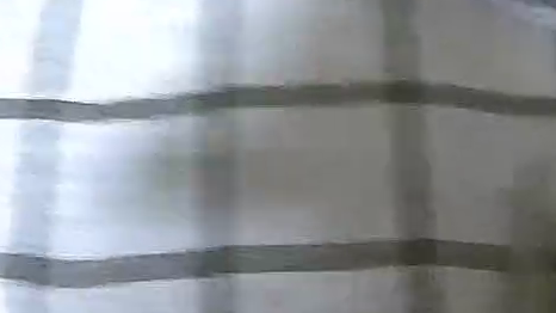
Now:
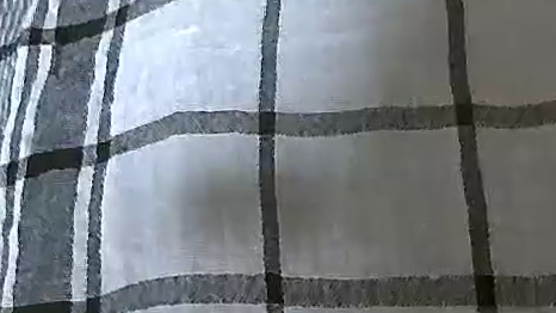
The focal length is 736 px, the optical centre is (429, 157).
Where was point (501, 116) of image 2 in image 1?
[86, 112]
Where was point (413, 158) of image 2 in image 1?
[0, 145]
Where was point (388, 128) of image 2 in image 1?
out of view
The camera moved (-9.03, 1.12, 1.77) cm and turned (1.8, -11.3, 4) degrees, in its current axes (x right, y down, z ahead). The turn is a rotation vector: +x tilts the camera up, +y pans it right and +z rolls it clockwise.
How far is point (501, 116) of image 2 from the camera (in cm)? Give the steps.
In image 1: (86, 112)
Lens distortion: too large to triangulate
Estimated depth ≈ 21.9 cm
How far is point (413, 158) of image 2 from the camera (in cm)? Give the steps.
In image 1: (0, 145)
Lens distortion: too large to triangulate
Estimated depth ≈ 21.5 cm
